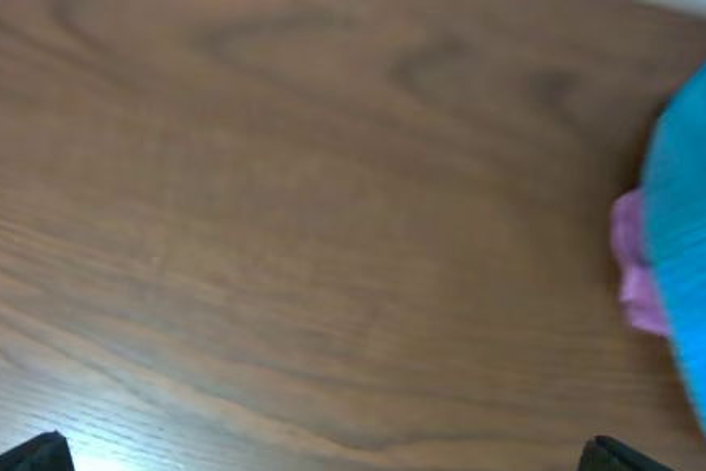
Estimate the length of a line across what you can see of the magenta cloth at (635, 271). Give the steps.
Physical size ~ 8.5 cm
Endpoints: (620, 198), (648, 332)
Size in pixels = sqrt((648 - 620)**2 + (332 - 198)**2) = 137 px
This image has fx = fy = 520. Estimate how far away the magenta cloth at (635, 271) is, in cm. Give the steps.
Depth = focal length * physical size / size in pixels = 520 * 8.5 / 137 = 32.3 cm
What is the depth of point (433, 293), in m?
0.333
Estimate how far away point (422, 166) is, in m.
0.339
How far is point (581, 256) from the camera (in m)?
0.331
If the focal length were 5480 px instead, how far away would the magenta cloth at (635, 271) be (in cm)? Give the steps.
Depth = focal length * physical size / size in pixels = 5480 * 8.5 / 137 = 340.0 cm
